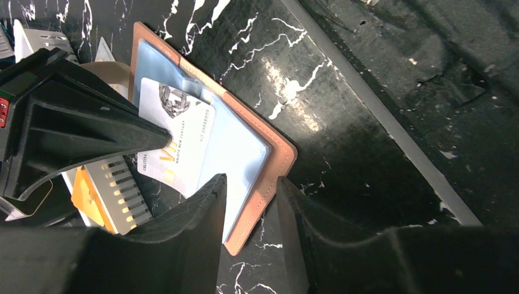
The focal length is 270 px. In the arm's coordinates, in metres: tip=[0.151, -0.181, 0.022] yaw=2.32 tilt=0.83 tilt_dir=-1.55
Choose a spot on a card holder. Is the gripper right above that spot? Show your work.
Card holder: pixel (280, 156)
Going straight down, the gripper lands at: (259, 176)
Error right in the image ≈ 0.012 m
Error up in the image ≈ 0.015 m
Image right, in the arm's axes = (cos(yaw), sin(yaw)) = (cos(2.32), sin(2.32)) = (-0.681, 0.732)
Image up, in the arm's axes = (-sin(yaw), cos(yaw)) = (-0.732, -0.681)
Move = error right · image right + error up · image up = 0.012 · (-0.681, 0.732) + 0.015 · (-0.732, -0.681) = (-0.019, -0.001) m
Target = tip + move = (0.151, -0.181) + (-0.019, -0.001) = (0.132, -0.182) m
Length of the move = √((-0.019)² + (-0.001)²) = 0.019 m
Lined up (within 0.02 m)? 0.019 < 0.02, so yes
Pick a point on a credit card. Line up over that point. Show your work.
Credit card: pixel (179, 113)
Going straight down, the gripper lands at: (259, 176)
Error right in the image ≈ -0.063 m
Error up in the image ≈ 0.030 m
Image right, in the arm's axes = (cos(yaw), sin(yaw)) = (cos(2.32), sin(2.32)) = (-0.681, 0.732)
Image up, in the arm's axes = (-sin(yaw), cos(yaw)) = (-0.732, -0.681)
Move = error right · image right + error up · image up = -0.063 · (-0.681, 0.732) + 0.030 · (-0.732, -0.681) = (0.021, -0.067) m
Target = tip + move = (0.151, -0.181) + (0.021, -0.067) = (0.172, -0.248) m
Length of the move = √(0.021² + (-0.067)²) = 0.070 m
Lined up already (within 0.02 m)? 0.070 ≥ 0.02, so no
